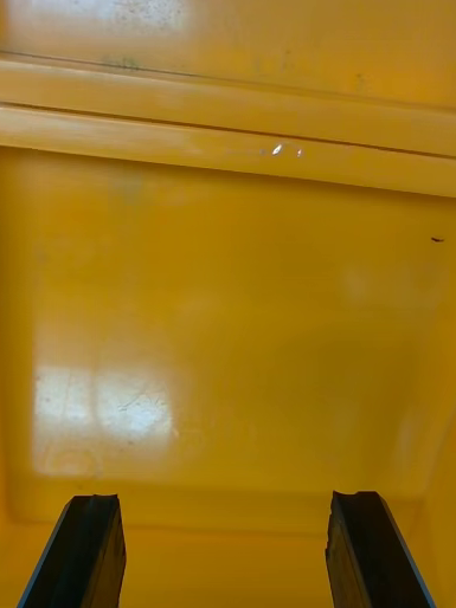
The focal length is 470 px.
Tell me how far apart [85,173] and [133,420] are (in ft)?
0.533

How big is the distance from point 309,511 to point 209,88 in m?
0.302

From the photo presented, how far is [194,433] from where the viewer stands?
1.044 feet

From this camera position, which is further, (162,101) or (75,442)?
(75,442)

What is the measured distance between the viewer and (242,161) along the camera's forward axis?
18.3cm

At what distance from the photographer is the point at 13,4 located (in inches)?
8.44

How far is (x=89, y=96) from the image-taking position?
0.173 m

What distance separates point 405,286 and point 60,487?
27.4 centimetres

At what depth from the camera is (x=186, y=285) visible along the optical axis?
27.4cm

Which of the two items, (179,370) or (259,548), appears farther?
(259,548)

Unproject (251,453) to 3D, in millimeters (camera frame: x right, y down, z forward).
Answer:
(16, 104, 326)

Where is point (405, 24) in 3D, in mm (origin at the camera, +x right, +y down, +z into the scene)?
(87, -137, 221)

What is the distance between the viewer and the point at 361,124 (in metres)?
0.179

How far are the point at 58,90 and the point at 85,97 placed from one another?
1.0cm

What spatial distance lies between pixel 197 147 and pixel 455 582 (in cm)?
31.6

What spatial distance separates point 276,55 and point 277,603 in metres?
0.342

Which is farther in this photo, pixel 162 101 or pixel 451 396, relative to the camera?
pixel 451 396

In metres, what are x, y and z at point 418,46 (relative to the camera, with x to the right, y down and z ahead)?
(0.095, -0.128, 0.225)

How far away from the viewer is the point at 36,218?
0.255 metres

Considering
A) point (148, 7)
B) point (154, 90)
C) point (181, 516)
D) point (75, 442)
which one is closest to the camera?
point (154, 90)

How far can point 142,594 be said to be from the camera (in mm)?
316

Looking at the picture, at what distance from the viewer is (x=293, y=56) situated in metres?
0.226

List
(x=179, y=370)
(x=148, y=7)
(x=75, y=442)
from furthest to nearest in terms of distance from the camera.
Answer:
(x=75, y=442)
(x=179, y=370)
(x=148, y=7)
